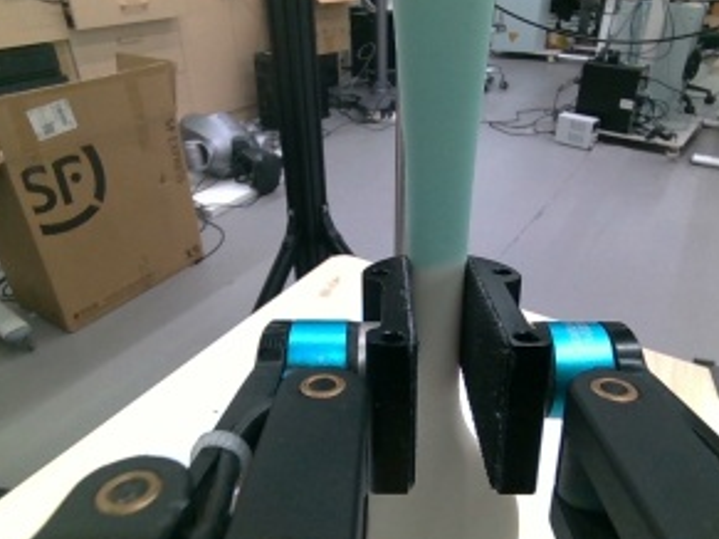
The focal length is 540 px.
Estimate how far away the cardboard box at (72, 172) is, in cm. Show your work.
Real size ≈ 65.6 cm
Edge pixels: (27, 92), (139, 290)
Apparent size = √((139 - 27)² + (290 - 92)²) = 227 px
Distance = focal length × real size / apparent size = 540 × 65.6 / 227 = 156.1 cm
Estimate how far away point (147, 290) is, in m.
1.760
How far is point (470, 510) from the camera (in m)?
0.105
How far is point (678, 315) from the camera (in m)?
1.692
